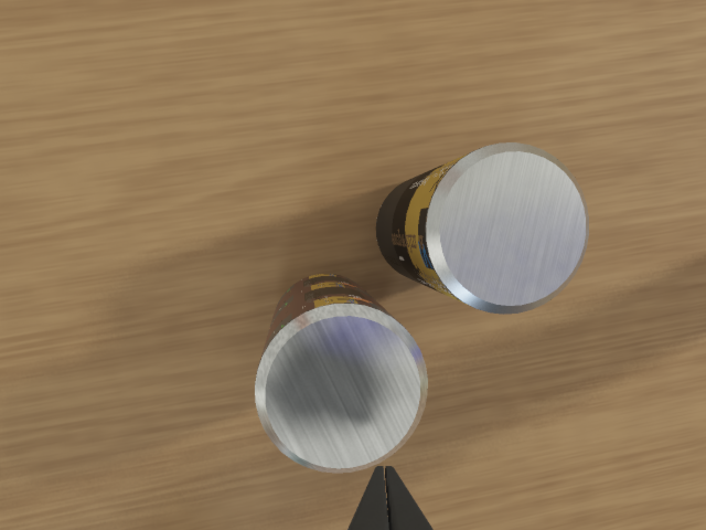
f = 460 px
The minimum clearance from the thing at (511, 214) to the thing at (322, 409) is 0.02 meters.
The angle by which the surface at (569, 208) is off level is 0 degrees.
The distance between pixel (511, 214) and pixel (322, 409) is 0.10 meters.
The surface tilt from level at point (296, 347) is 0 degrees.
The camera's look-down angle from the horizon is 82 degrees.
